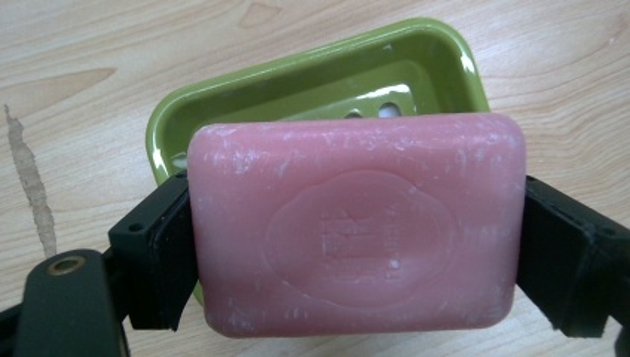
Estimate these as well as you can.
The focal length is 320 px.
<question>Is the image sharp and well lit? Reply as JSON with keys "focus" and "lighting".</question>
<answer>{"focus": "slightly soft", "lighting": "adequate"}</answer>
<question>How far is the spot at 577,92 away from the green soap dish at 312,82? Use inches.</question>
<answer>5.3 inches</answer>
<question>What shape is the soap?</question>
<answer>The soap is a rectangular block with rounded corners.</answer>
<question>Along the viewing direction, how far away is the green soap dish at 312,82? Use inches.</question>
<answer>5.2 inches</answer>
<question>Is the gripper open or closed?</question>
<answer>The gripper's jaws are spread apart, with the pink bar between them.</answer>
